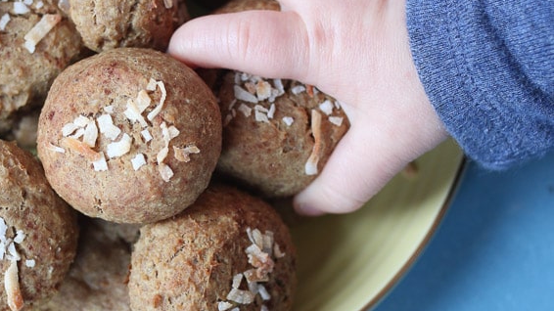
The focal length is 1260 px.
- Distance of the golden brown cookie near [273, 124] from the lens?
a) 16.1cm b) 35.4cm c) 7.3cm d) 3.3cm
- b)
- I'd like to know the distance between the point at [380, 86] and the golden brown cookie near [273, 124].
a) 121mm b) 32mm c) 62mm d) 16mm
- b)
